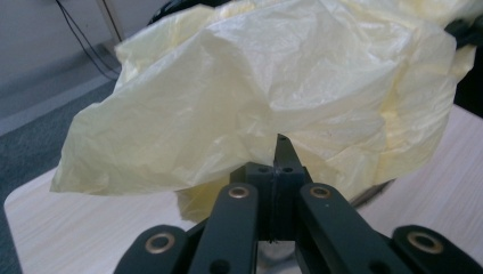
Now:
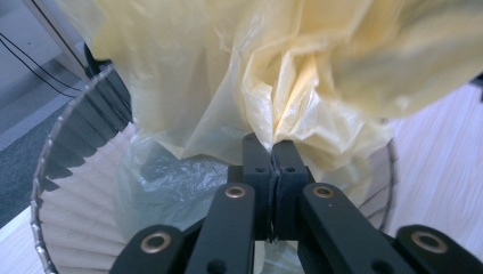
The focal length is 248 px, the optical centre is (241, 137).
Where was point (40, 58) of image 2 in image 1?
[92, 40]
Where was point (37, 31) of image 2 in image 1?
[95, 16]
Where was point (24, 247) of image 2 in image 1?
hidden
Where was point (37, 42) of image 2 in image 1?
[93, 25]
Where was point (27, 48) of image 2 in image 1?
[84, 29]
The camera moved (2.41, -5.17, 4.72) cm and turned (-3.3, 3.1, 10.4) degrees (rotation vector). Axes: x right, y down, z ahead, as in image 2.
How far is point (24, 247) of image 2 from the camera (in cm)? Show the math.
In image 1: hidden, so can't triangulate
Depth ≈ 35.7 cm
